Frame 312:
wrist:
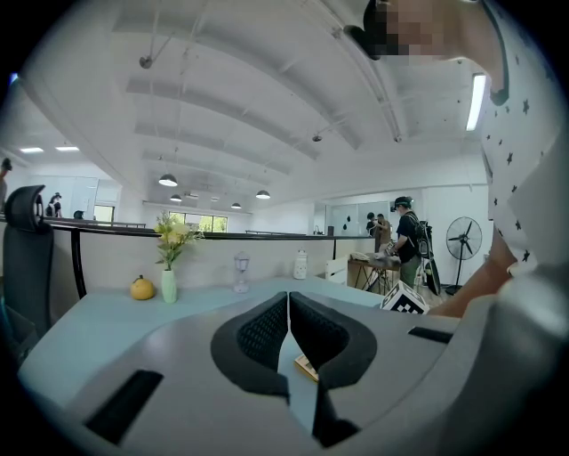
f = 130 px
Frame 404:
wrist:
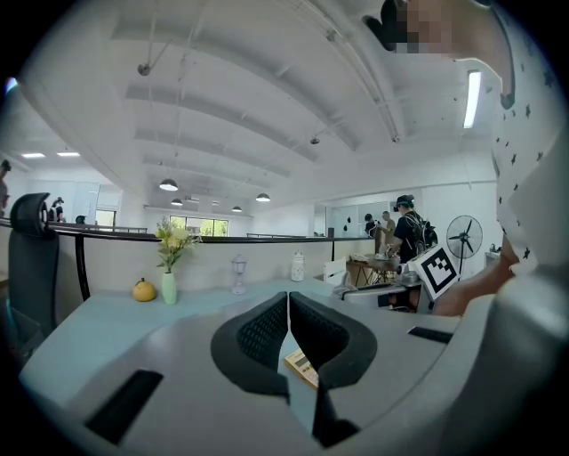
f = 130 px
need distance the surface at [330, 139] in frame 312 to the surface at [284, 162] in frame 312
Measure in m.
1.91 m
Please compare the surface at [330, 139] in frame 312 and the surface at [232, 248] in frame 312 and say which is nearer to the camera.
The surface at [232, 248] in frame 312
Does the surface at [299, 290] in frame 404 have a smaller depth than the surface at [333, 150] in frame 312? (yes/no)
Yes
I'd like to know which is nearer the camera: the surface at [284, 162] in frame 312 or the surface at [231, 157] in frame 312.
The surface at [231, 157] in frame 312
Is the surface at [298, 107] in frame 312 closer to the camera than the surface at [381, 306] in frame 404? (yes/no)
No
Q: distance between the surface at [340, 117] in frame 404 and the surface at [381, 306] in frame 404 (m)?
3.58 m
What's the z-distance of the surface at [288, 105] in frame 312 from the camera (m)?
2.31 m
